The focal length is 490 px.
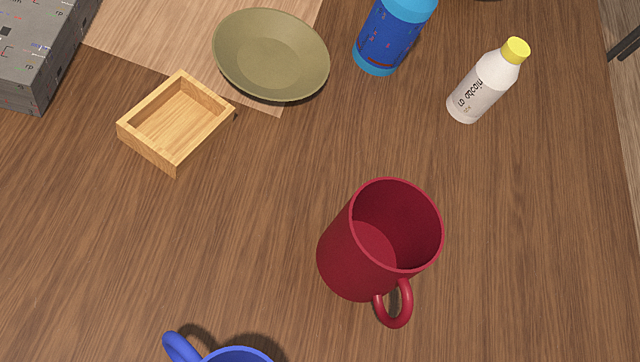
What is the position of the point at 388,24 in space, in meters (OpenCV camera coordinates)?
(0.080, -0.184, 0.578)

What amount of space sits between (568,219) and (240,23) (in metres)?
0.483

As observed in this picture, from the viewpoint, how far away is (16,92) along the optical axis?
45.8cm

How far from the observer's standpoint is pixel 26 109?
481 millimetres

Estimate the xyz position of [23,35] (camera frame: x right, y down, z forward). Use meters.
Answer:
(-0.282, -0.138, 0.468)

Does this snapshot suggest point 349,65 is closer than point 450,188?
No

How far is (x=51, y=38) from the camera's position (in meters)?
0.475

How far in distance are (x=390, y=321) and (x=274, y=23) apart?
39.1cm

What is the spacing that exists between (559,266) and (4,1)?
66.7 cm

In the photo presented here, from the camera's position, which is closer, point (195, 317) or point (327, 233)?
point (195, 317)

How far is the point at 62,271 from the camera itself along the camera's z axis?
0.433m

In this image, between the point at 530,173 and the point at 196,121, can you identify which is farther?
the point at 530,173

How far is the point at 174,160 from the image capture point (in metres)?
0.481

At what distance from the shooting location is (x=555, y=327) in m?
0.550

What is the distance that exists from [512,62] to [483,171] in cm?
13.9

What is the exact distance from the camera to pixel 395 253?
0.529m

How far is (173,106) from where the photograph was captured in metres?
0.537

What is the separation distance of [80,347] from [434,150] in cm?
44.0

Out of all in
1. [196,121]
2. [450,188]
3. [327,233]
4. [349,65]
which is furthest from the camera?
[349,65]

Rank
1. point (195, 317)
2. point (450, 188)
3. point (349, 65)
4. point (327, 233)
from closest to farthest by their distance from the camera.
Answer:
point (195, 317) → point (327, 233) → point (450, 188) → point (349, 65)

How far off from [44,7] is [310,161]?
12.25 inches

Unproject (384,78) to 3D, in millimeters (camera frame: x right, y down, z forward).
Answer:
(86, -136, 652)

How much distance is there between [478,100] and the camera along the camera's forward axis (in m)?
0.615
